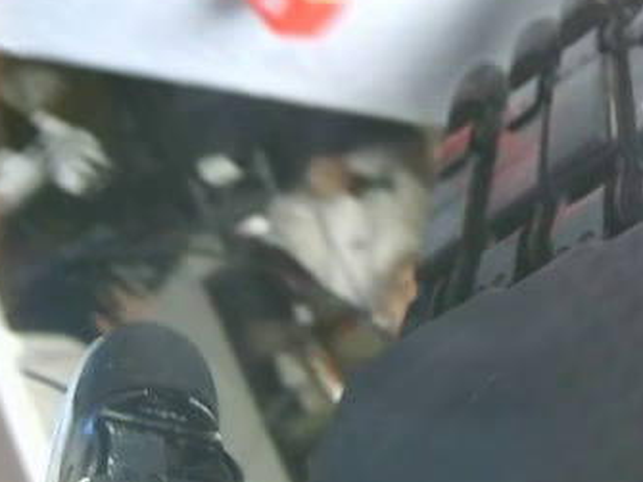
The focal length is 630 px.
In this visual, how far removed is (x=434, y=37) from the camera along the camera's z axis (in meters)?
0.38

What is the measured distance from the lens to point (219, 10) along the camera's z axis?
0.28 meters

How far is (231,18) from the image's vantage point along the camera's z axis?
0.962 feet

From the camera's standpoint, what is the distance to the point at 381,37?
0.35 metres

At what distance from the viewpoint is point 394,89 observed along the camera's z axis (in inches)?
16.54

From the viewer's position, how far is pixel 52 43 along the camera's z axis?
266 mm

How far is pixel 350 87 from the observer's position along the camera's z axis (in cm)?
39.4

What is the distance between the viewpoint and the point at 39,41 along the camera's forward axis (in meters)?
0.26
